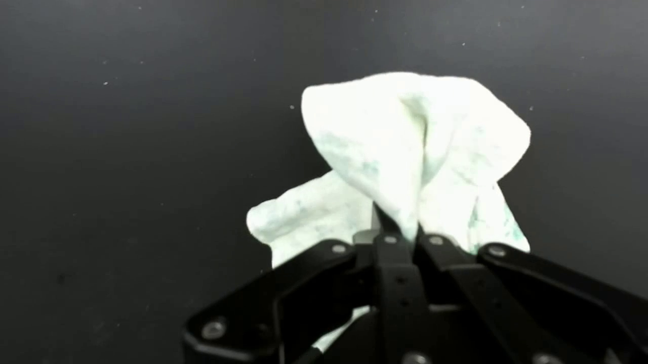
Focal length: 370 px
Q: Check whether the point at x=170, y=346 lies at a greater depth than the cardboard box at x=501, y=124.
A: The camera can't see the cardboard box from here.
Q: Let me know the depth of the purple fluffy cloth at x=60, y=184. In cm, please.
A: I don't see a purple fluffy cloth.
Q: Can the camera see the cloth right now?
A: yes
